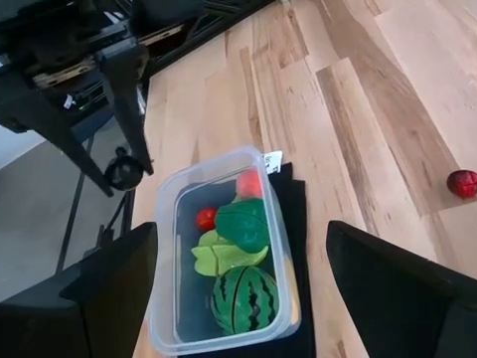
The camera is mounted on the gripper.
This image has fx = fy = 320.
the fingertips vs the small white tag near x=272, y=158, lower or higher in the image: lower
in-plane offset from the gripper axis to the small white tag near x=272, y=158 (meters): right by 0.056 and down by 0.057
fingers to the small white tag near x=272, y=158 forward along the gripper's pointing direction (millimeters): 276
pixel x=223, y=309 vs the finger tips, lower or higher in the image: lower
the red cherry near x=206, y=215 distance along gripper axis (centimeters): 21.9
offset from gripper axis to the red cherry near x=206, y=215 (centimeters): left by 2.3 and down by 10.4
